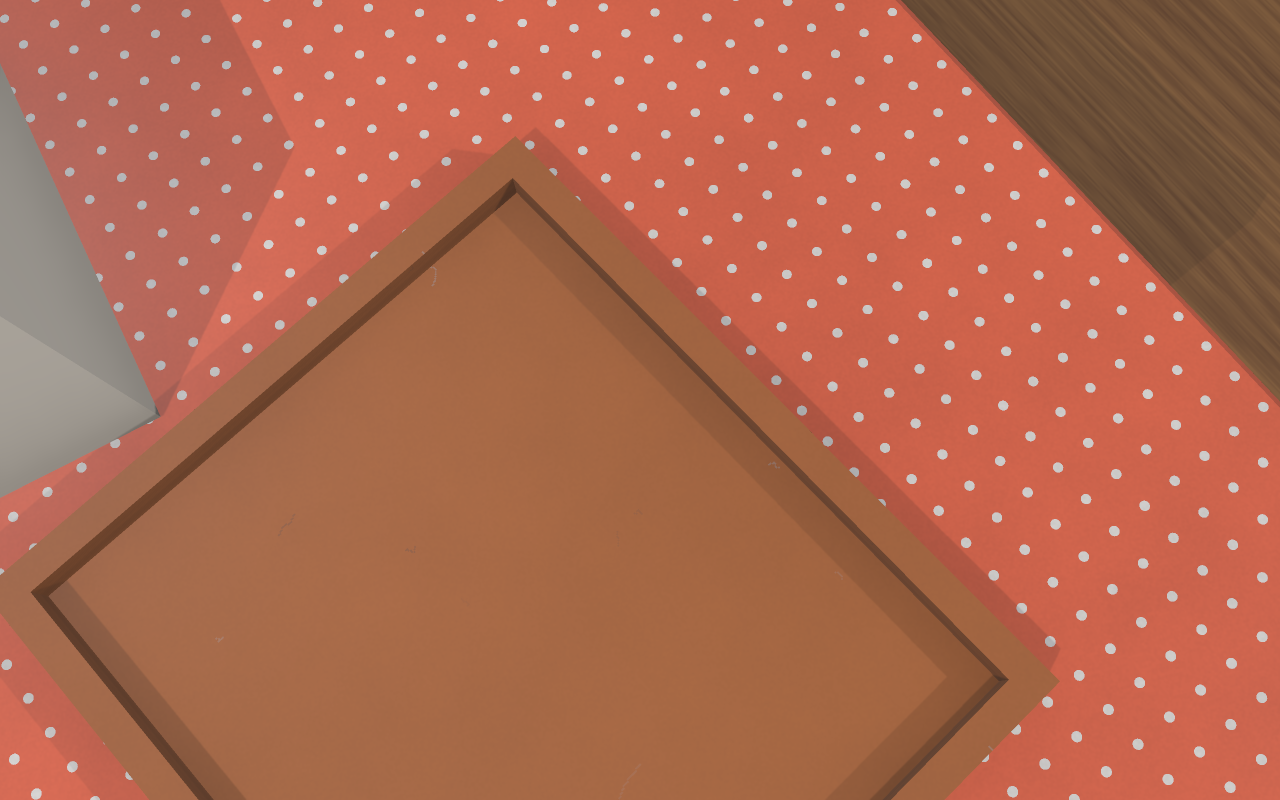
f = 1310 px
depth of pixel (66, 319)
(Unit: centimetres) Roughly is fine. -> 23 centimetres
Measure pixel (66, 319) to pixel (498, 682), straight line. (Unit: centimetres) Roughly is fine. -> 10 centimetres
How far away does pixel (498, 682) sit from the point where this was shot in centimetres? Roughly is fine. -> 25 centimetres
